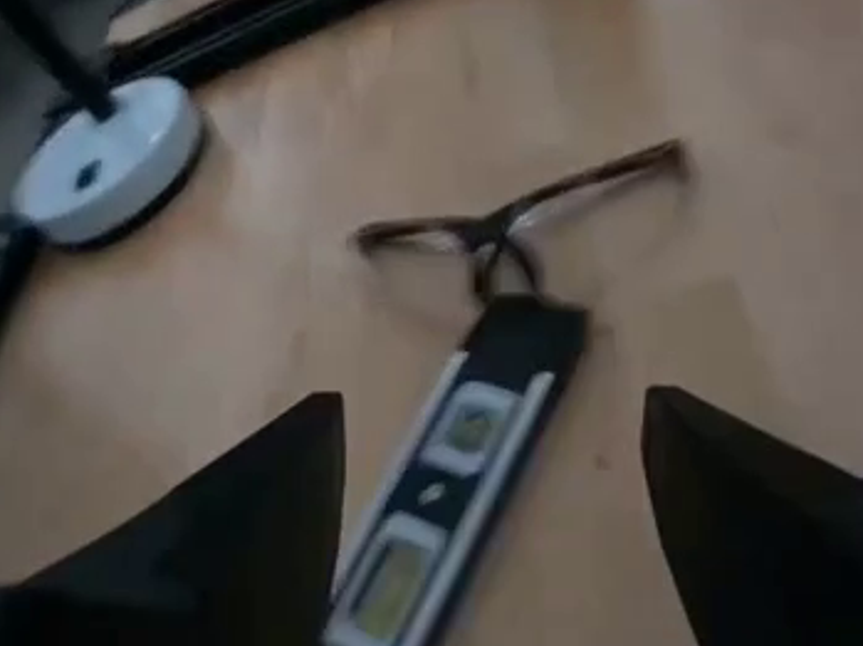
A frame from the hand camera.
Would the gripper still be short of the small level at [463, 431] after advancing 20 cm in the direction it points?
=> no
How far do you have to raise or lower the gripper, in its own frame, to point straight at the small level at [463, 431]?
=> 8.3 cm down
